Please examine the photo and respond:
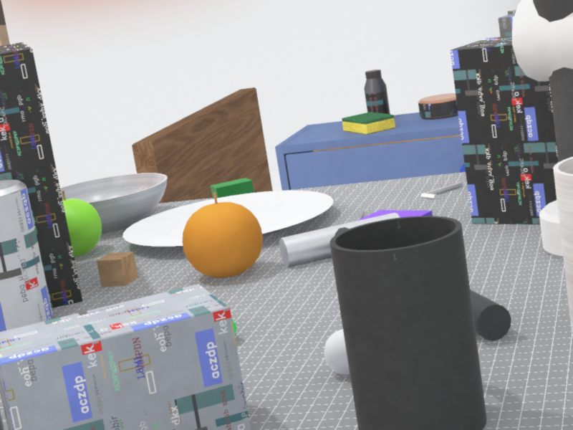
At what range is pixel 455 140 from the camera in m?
2.123

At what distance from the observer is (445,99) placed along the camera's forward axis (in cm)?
223.7

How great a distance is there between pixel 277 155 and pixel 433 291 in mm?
1599

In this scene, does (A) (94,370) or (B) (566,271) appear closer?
(A) (94,370)

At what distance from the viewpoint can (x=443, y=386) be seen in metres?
0.655

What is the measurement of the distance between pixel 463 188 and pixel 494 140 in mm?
201

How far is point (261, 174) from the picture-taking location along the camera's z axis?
370.0 centimetres

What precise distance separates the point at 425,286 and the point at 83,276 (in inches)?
23.64

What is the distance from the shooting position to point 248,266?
1.079 meters

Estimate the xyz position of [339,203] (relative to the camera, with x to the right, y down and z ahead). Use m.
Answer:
(0.057, -0.013, 1.323)

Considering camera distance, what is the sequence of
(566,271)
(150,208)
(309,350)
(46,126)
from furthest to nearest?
(150,208), (46,126), (309,350), (566,271)

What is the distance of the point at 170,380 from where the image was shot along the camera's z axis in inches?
27.71

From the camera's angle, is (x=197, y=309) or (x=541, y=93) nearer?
(x=197, y=309)

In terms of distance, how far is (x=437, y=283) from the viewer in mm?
645

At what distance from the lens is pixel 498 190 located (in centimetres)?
111.3

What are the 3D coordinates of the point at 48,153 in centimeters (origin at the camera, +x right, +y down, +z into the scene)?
(-20.6, -5.3, 105.5)

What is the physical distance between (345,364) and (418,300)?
0.151 meters
